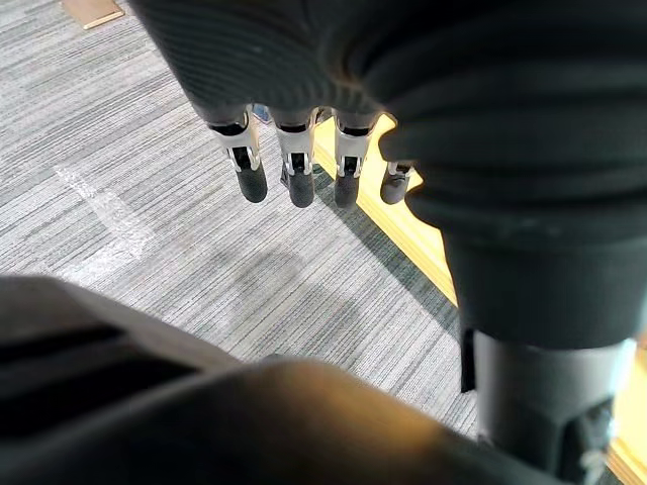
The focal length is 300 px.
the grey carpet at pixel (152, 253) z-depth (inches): 22.9
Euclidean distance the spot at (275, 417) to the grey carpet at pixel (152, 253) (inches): 24.0
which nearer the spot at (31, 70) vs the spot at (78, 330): spot at (78, 330)
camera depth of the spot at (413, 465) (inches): 2.5
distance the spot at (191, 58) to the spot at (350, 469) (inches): 4.0
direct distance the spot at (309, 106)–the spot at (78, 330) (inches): 3.5
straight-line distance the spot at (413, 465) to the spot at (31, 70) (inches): 39.1
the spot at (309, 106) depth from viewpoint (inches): 3.4
